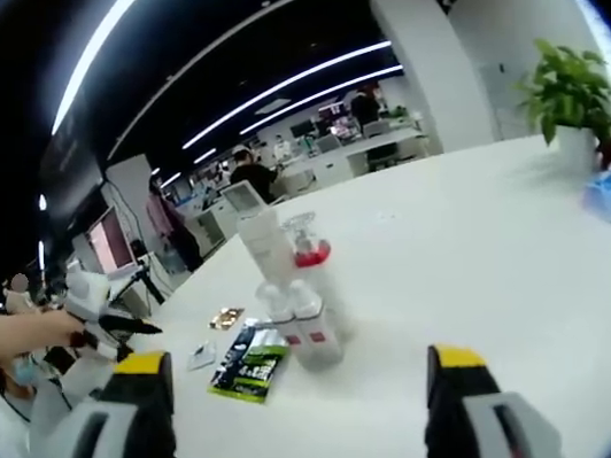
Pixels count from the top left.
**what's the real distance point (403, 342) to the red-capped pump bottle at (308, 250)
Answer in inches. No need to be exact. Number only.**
6

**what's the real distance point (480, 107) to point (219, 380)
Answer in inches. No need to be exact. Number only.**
123

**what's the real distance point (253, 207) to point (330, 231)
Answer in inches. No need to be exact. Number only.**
75

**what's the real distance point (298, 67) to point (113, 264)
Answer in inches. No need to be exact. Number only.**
173

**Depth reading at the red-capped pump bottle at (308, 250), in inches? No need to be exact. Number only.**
10

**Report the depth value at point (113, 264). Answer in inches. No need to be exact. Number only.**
28

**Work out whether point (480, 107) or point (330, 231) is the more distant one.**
point (480, 107)

